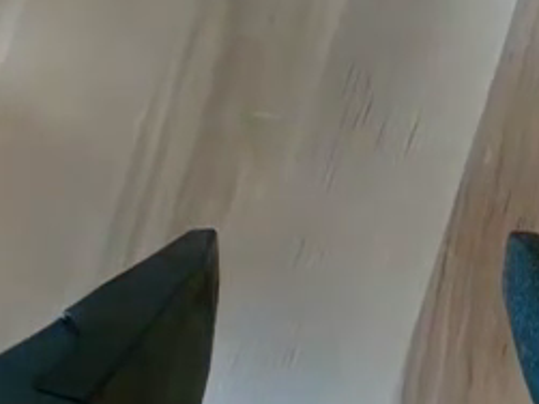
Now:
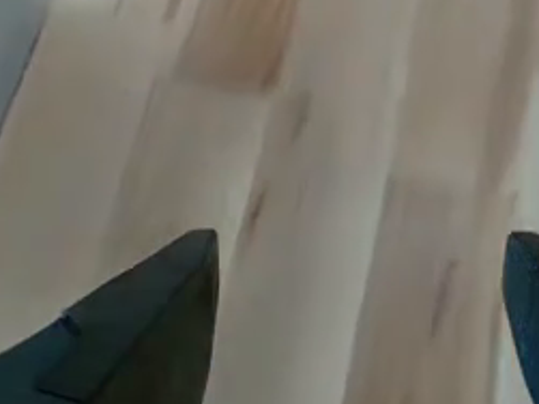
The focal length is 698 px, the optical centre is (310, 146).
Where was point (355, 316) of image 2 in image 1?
out of view
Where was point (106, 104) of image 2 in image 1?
out of view
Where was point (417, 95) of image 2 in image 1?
out of view
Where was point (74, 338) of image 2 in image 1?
on the gripper
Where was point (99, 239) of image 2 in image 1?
out of view
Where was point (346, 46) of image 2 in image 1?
out of view
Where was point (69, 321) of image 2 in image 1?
on the gripper
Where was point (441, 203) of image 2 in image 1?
out of view
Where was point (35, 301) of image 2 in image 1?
out of view
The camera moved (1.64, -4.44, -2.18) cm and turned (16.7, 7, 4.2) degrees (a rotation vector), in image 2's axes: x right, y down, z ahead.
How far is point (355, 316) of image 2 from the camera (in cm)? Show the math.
In image 1: out of view, so can't triangulate
Depth by eye ~ 21.7 cm
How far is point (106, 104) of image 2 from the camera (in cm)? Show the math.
In image 1: out of view, so can't triangulate
Depth by eye ~ 24.5 cm
